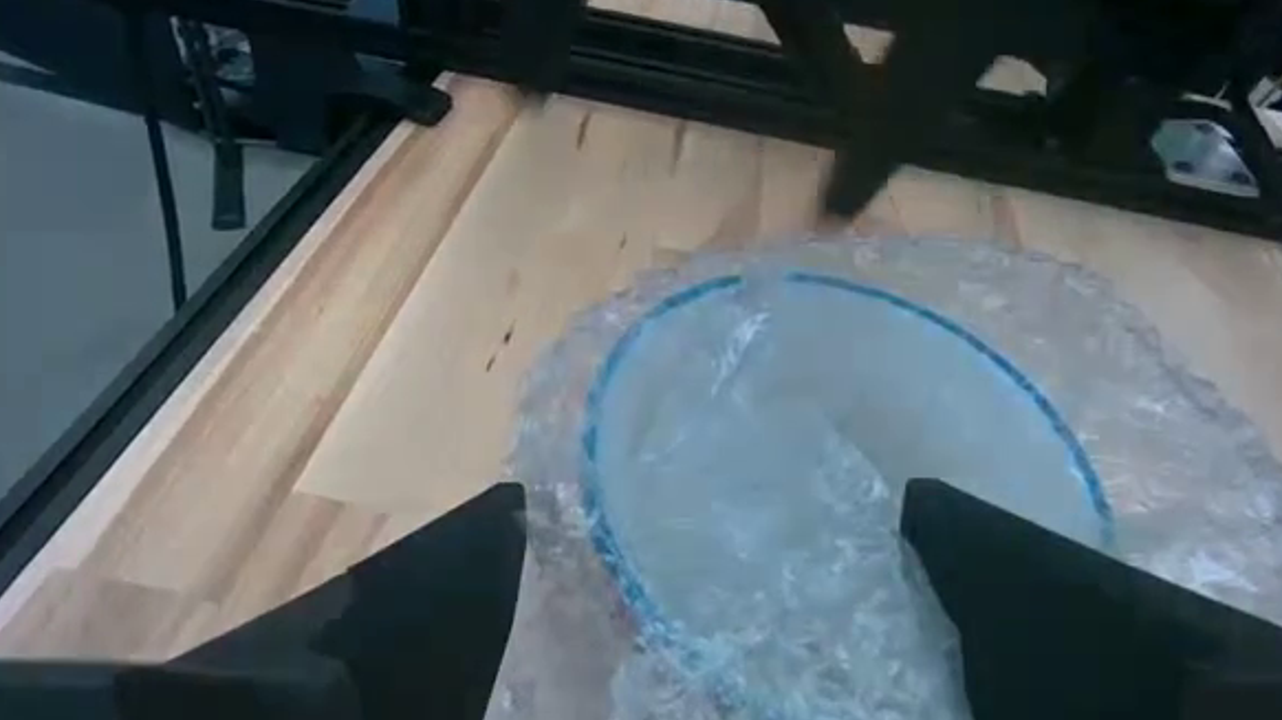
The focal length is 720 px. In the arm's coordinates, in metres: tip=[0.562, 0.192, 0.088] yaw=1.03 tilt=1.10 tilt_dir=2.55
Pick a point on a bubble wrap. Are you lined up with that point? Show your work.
Bubble wrap: at (736, 644)
Where the gripper would land if lowered straight down: (712, 514)
Offset right in the picture: about 0.003 m
Offset up in the picture: about -0.020 m
Picture right, in the arm's axes = (cos(yaw), sin(yaw)) = (cos(1.03), sin(1.03)) = (0.515, 0.857)
Picture up, in the arm's axes = (-sin(yaw), cos(yaw)) = (-0.857, 0.515)
Move = offset right * picture right + offset up * picture up = 0.003 * (0.515, 0.857) + (-0.020) * (-0.857, 0.515) = (0.019, -0.008) m
Target = tip + move = (0.562, 0.192) + (0.019, -0.008) = (0.581, 0.184) m
Distance to move = sqrt(0.019^2 + (-0.008)^2) = 0.021 m
Lined up (within 0.02 m)? 0.021 >= 0.02, so no
